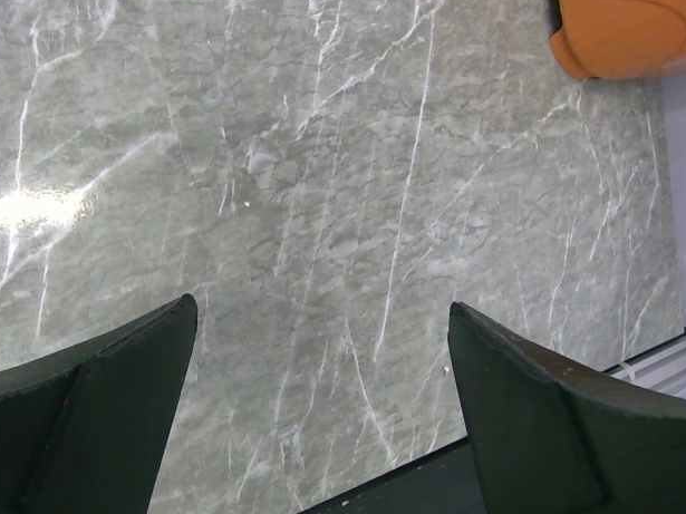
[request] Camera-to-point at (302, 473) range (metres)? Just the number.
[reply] 0.356
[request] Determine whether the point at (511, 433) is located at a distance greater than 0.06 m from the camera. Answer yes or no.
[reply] yes
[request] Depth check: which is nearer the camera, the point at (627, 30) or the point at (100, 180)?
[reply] point at (100, 180)
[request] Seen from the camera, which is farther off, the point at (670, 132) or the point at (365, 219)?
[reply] point at (670, 132)
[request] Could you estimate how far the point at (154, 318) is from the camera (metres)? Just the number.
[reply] 0.120
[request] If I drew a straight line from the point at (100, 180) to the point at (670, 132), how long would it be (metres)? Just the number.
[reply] 0.692
